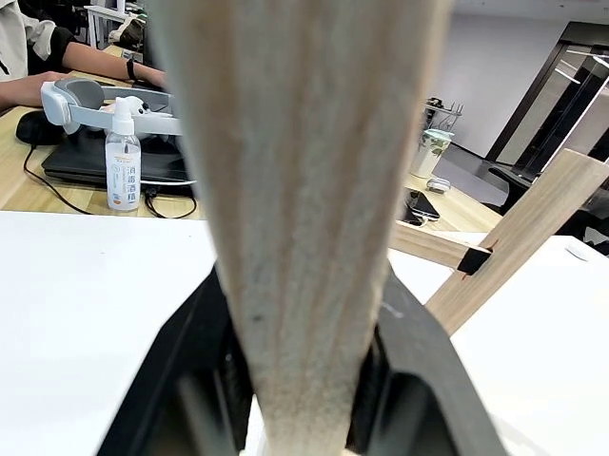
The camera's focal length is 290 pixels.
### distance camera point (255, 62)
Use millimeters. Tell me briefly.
Somewhere near 34 mm.

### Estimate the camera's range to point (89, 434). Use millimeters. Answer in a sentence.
The camera is 180 mm from point (89, 434).

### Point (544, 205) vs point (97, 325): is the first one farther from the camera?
no

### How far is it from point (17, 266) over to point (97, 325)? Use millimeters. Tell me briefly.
Around 103 mm.

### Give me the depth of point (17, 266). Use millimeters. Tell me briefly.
About 261 mm.

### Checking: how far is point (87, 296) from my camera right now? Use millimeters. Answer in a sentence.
It's about 258 mm away.

